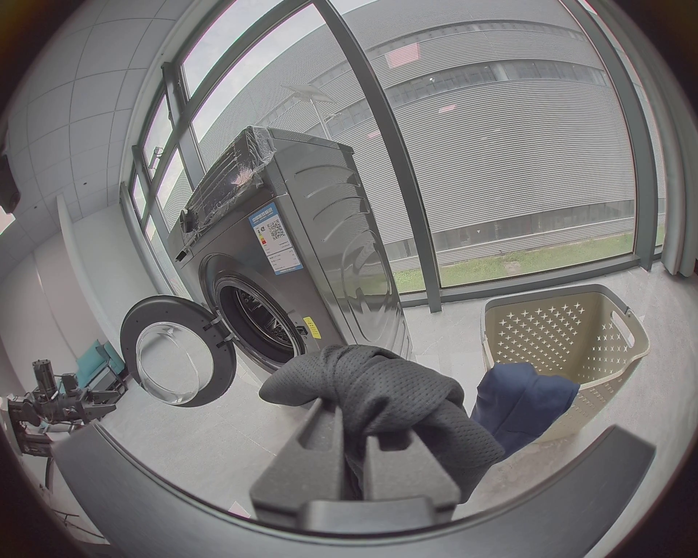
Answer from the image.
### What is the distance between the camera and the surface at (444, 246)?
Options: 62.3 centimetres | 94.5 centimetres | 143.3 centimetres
94.5 centimetres

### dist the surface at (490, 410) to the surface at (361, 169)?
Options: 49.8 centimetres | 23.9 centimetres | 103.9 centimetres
103.9 centimetres

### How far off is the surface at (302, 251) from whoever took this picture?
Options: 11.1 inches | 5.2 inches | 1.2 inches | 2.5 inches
11.1 inches

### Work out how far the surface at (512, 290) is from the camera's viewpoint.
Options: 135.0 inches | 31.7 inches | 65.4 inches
31.7 inches

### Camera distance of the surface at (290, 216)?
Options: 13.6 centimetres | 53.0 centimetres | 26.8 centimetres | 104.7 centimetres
26.8 centimetres

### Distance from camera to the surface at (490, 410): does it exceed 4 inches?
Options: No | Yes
Yes

